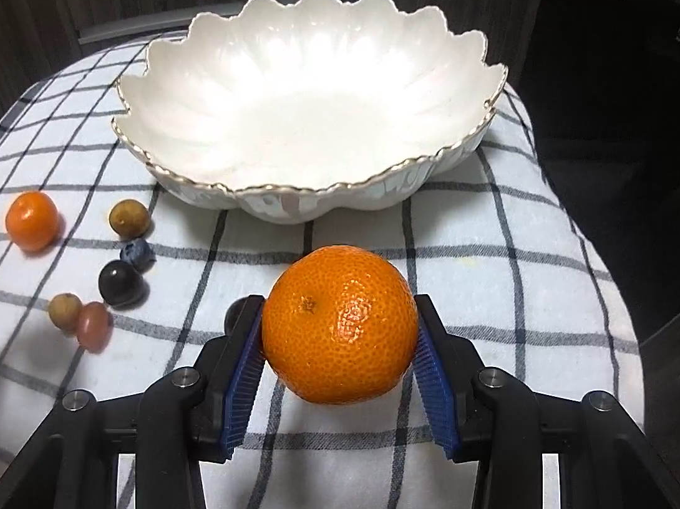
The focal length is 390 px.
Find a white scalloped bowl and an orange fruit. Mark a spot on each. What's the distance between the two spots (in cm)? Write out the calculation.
White scalloped bowl: at (317, 104), depth: about 31.7 cm
Orange fruit: at (340, 327), depth: about 8.9 cm
Gap across the image: about 11.3 cm
Depth gap = 31.7 - 8.9 = 22.8 cm
Total distance = sqrt(gap across the image^2 + depth gap^2) = sqrt(11.3^2 + 22.8^2) = 25.4 cm
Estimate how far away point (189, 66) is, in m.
0.314
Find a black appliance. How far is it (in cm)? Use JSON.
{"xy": [663, 186], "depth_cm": 35.9}
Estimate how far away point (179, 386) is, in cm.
7.0
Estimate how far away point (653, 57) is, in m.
0.341
